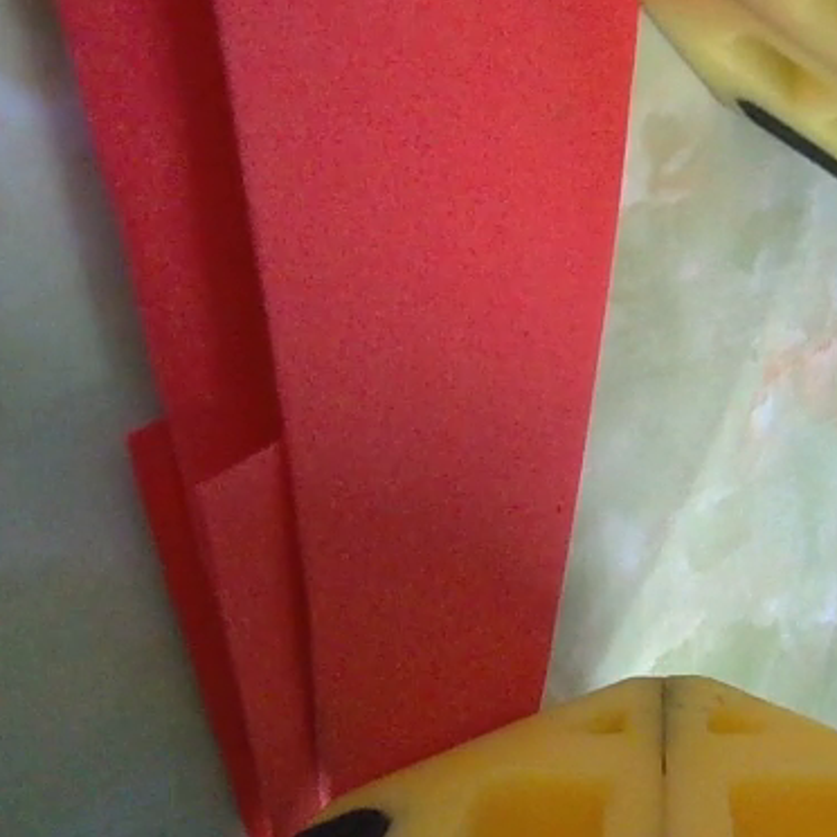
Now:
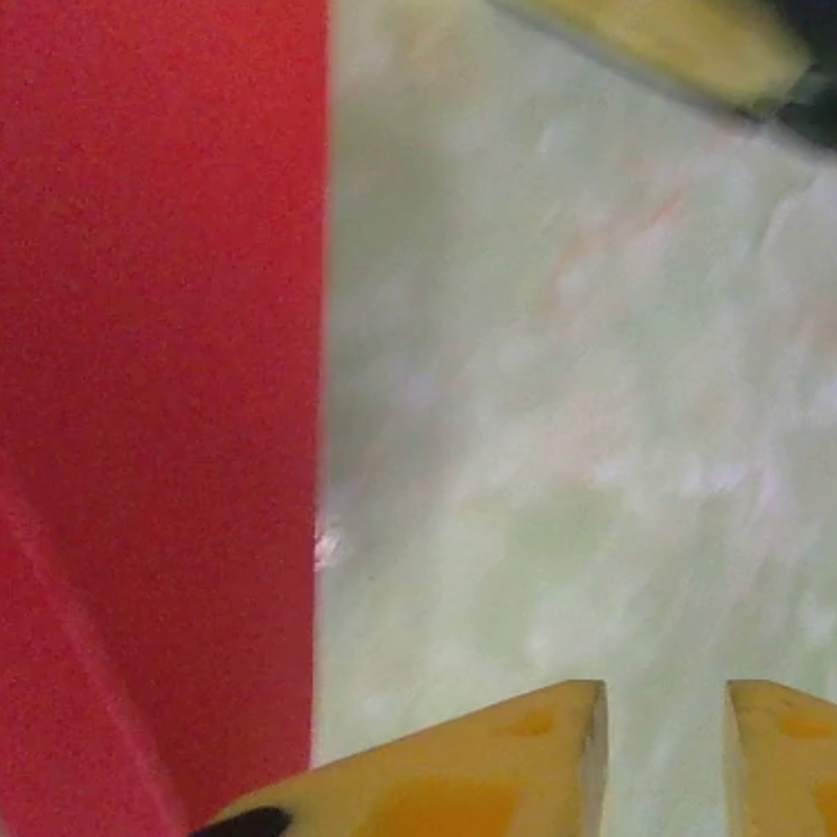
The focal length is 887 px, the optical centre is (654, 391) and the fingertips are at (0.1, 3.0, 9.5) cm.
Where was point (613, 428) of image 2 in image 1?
[776, 565]
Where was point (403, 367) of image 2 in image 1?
[622, 528]
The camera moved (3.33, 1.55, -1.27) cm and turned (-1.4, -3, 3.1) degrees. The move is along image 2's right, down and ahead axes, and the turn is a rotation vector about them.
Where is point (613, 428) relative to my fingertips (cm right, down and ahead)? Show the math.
Match in image 1: (776, 565)
Lens distortion: small
With the camera's turn undone = (776, 565) rotated by (1.4, 3, -3.1) degrees = (832, 536)
Disparity in x = 832 - 613 = 219 px
Pixels from centre = 832 - 654 = 178 px
Depth = (focal length · move right - pixels from centre · move ahead) / disparity = (887 · 3.33 - 178 · (-1.27)) / 219 = (2953.71 - (-226.06)) / 219 = 3179.77 / 219 = 14.5 cm
Right of the camera = (x - centre x) · depth / focal length = (613 - 654) · 14.5 / 887 = -0.7 cm
Down from the camera = (y - centre y) · depth / focal length = (428 - 391) · 14.5 / 887 = 0.6 cm
Offset = (right, down, depth) - fingertips = (-0.7, 0.6, 14.5) - (0.1, 3.0, 9.5) = (-0.8, -2.4, 5.0) cm
Between the fingers? no
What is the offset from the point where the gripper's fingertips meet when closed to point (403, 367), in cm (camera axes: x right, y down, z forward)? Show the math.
Match in image 1: (622, 528)
Lens distortion: small
With the camera's turn undone = (622, 528) rotated by (1.4, 3, -3.1) degrees = (675, 506)
Disparity in x = 675 - 403 = 272 px
Pixels from centre = 675 - 654 = 21 px
Depth = (focal length · move right - pixels from centre · move ahead) / disparity = (887 · 3.33 - 21 · (-1.27)) / 272 = (2953.71 - (-26.67)) / 272 = 2980.38 / 272 = 11.0 cm
Right of the camera = (x - centre x) · depth / focal length = (403 - 654) · 11.0 / 887 = -3.1 cm
Down from the camera = (y - centre y) · depth / focal length = (367 - 391) · 11.0 / 887 = -0.3 cm
Offset = (right, down, depth) - fingertips = (-3.1, -0.3, 11.0) - (0.1, 3.0, 9.5) = (-3.2, -3.3, 1.5) cm
Between the fingers? no
